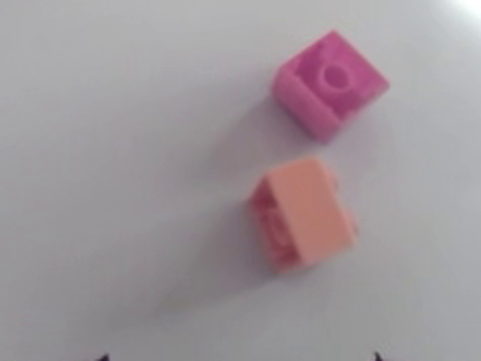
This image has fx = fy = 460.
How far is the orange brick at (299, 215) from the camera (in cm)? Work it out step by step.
Physical size ≈ 3.1 cm
Edges: (278, 168), (320, 262)
Size in the image = √((320 − 278)² + (262 − 168)²) = 103 px
Depth = focal length × physical size ÷ size in the image = 460 × 3.1 ÷ 103 = 13.8 cm
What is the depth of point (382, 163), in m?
0.180
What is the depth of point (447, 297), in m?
0.175
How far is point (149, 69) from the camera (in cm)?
17.1
